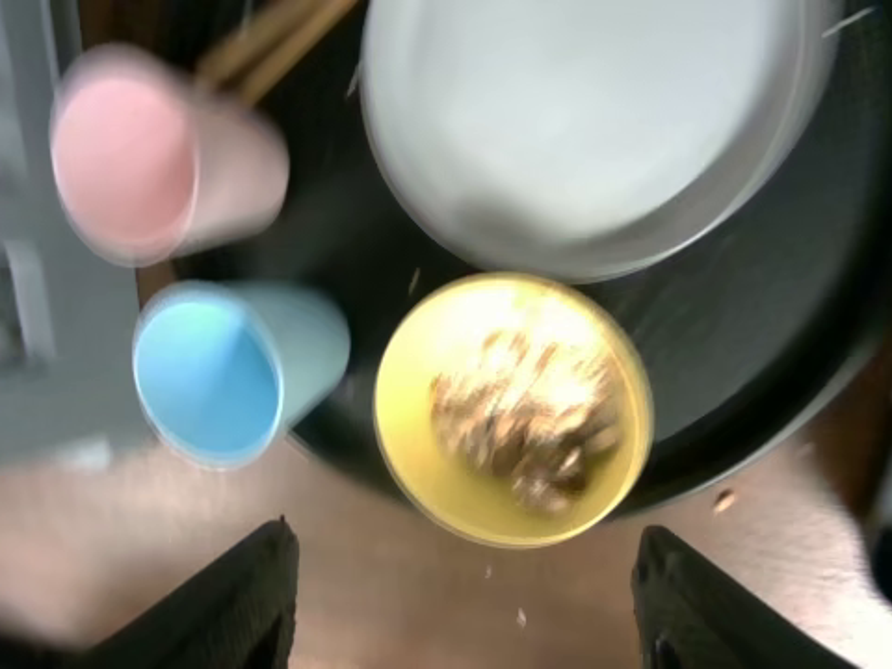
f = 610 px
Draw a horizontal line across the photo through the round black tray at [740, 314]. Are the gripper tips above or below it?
Below.
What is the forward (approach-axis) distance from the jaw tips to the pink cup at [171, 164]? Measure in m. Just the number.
0.226
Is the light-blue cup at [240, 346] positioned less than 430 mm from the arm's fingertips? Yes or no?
Yes.
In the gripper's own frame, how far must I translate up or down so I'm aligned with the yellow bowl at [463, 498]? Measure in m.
down 0.121
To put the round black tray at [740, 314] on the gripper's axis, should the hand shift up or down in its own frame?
down
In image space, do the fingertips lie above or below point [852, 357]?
Below.
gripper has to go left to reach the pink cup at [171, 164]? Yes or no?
Yes.
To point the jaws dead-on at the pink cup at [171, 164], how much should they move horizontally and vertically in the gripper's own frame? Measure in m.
left 0.142 and up 0.025
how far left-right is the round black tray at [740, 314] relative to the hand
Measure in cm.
right 12.5
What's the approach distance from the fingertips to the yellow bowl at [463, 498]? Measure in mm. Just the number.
158
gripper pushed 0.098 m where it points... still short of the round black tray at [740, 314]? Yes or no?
Yes.
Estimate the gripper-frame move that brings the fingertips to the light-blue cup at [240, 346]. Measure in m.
left 0.112, down 0.061 and forward 0.200
